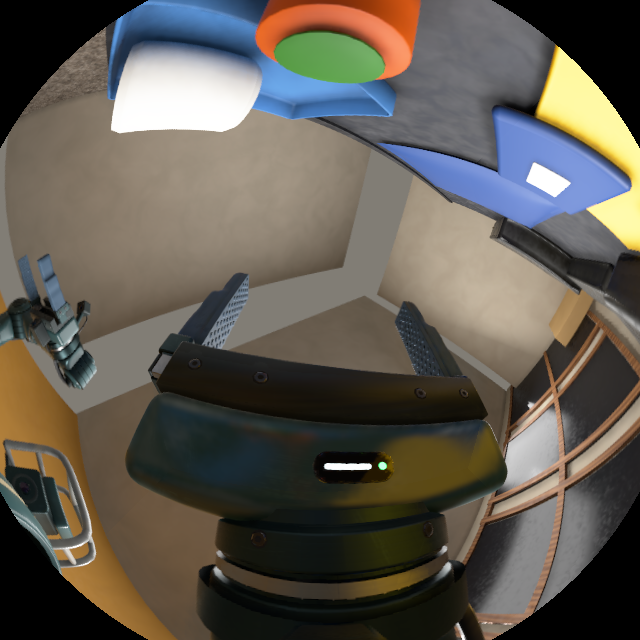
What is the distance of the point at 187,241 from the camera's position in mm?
1782

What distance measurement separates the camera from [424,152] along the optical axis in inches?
15.52

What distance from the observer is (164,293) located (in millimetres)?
1862

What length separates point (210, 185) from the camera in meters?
1.623

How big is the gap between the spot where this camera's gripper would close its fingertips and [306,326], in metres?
2.601

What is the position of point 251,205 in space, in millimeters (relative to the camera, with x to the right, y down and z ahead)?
(-741, -1239, 2067)

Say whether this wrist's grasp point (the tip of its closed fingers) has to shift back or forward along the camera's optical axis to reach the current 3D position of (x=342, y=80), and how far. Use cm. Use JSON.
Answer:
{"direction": "back", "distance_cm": 6.6}

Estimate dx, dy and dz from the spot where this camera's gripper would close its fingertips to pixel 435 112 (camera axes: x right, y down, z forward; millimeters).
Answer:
(175, -308, 43)

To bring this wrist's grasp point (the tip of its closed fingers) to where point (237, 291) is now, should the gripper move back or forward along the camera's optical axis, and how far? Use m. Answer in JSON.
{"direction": "back", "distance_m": 0.030}

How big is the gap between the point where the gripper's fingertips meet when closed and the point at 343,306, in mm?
3196

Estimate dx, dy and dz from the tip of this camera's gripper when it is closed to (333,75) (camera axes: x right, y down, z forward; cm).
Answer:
(0.4, -14.8, -7.3)

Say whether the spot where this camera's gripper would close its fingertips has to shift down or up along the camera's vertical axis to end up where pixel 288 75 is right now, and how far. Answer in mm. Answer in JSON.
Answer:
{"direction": "up", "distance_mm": 327}

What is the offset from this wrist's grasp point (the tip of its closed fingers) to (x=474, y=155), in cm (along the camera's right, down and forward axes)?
(33.0, -34.2, 14.1)

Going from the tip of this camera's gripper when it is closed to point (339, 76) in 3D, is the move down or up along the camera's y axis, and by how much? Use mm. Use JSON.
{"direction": "up", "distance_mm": 147}

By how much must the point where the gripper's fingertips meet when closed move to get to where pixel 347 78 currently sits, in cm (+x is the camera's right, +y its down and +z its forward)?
(1.4, -14.8, -7.1)

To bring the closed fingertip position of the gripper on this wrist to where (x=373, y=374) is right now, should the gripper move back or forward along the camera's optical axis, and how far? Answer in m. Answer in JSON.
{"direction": "back", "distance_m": 0.084}

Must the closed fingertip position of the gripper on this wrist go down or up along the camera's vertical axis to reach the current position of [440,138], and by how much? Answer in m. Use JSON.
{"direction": "up", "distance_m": 0.361}

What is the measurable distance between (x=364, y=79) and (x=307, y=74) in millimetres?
40
